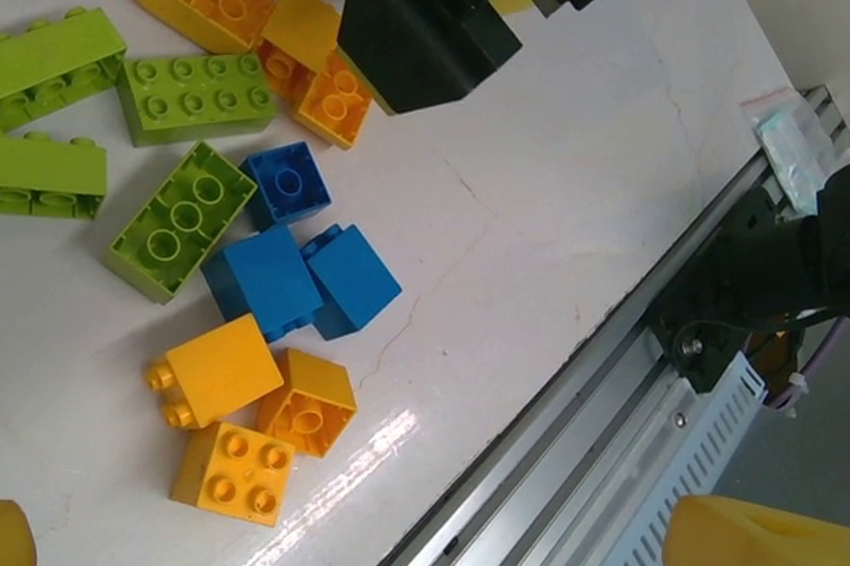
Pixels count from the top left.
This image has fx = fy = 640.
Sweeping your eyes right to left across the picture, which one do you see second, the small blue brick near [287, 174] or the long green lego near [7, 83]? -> the long green lego
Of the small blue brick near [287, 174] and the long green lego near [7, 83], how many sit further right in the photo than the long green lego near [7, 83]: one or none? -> one
